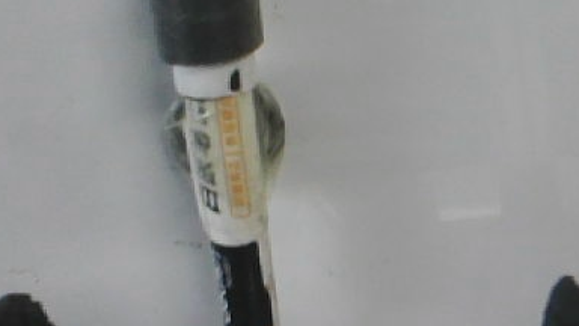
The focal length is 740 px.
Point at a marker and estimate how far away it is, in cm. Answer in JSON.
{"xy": [219, 157], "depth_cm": 17.0}
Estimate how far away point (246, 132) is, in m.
0.17
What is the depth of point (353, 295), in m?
0.23
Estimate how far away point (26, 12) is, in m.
0.18
